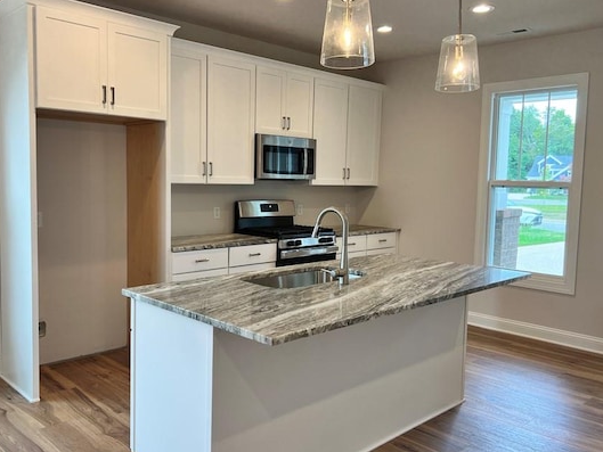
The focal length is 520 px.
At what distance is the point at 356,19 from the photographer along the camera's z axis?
7.25 feet

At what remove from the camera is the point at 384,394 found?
9.27 ft

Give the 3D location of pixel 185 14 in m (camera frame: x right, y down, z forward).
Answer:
(-0.92, -1.67, 4.05)

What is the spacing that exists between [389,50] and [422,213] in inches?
66.3

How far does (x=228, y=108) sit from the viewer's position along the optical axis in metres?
4.24

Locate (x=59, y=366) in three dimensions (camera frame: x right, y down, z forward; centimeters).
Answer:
(-175, 102, 372)

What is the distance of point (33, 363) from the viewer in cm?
311

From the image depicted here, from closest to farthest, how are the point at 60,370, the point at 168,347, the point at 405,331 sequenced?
the point at 168,347
the point at 405,331
the point at 60,370

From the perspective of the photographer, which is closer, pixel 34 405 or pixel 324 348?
pixel 324 348

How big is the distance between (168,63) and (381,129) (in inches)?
111

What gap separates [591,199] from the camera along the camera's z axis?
4.44 metres

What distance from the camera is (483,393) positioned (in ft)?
11.6

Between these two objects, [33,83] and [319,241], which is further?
[319,241]

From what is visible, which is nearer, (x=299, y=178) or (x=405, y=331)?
(x=405, y=331)

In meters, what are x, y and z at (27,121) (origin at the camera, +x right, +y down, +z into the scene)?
(-1.60, -0.61, 2.98)

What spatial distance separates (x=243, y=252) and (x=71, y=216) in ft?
4.33

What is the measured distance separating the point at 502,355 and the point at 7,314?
3704mm

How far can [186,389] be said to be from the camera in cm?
209

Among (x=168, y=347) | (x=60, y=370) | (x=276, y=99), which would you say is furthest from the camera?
(x=276, y=99)

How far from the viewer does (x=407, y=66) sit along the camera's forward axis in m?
5.51

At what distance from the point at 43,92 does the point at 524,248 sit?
4187mm

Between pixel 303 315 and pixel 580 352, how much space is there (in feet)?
11.4

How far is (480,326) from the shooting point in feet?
17.0
